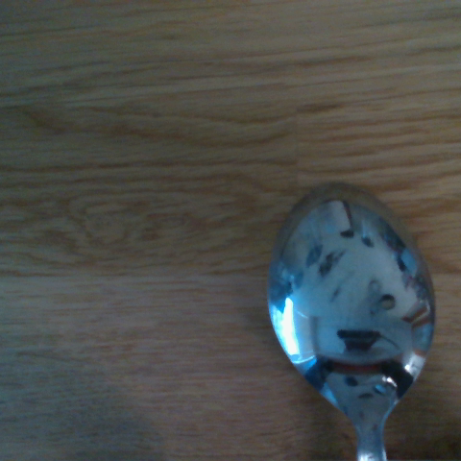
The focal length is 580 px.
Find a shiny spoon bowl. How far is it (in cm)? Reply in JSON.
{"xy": [351, 293], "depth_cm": 14.9}
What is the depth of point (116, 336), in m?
0.17
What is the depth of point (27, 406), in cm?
17.3
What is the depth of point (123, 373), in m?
0.17
